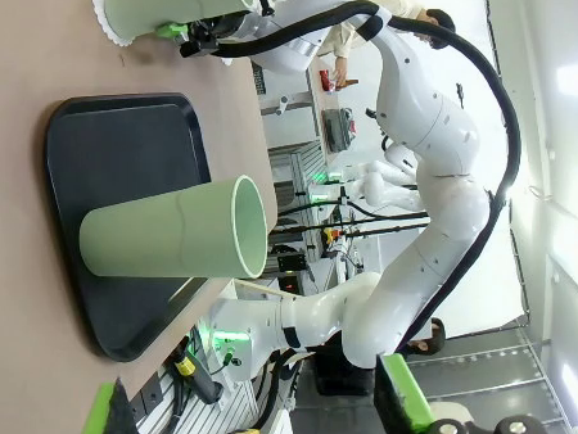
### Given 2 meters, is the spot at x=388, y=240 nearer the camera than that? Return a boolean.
False

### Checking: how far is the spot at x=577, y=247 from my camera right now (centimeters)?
335.8 centimeters.

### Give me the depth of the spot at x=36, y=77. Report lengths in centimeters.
34.7 centimeters.

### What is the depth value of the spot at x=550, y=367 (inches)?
147.0 inches.

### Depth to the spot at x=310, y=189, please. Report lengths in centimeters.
245.0 centimeters.

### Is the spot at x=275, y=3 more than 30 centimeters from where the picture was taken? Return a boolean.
True

